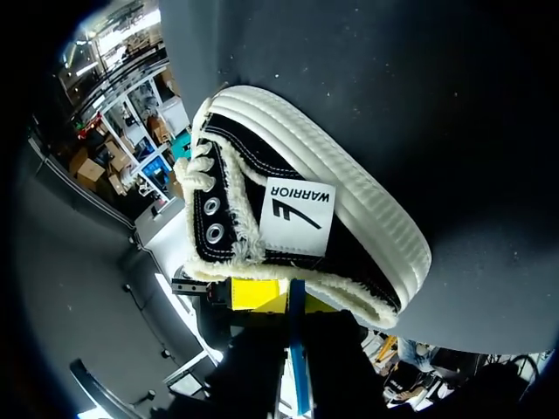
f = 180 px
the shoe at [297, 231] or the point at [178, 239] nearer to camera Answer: the shoe at [297, 231]
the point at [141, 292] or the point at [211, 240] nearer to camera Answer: the point at [211, 240]
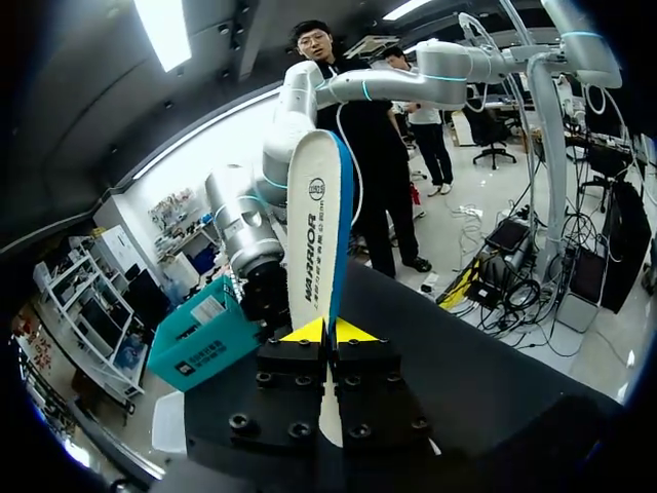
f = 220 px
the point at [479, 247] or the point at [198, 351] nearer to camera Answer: the point at [198, 351]
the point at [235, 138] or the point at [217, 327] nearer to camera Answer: the point at [217, 327]
